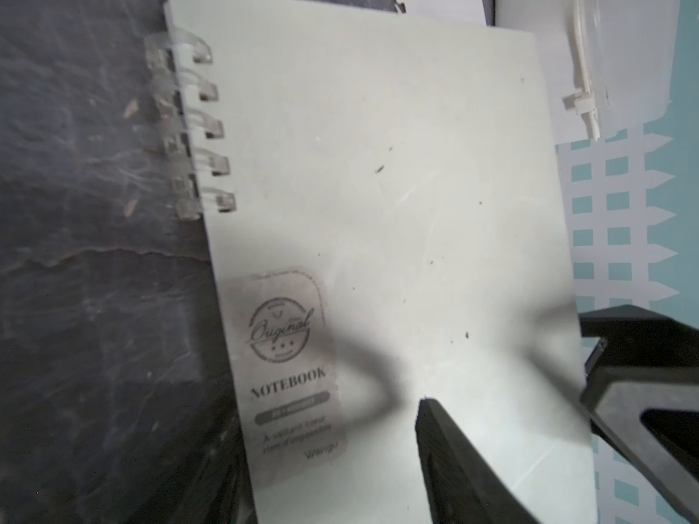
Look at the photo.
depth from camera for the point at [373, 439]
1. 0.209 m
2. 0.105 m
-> 2
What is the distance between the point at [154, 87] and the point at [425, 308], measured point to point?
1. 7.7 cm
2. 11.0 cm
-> 2
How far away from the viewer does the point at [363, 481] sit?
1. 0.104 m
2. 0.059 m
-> 1
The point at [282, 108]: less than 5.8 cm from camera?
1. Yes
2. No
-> 2
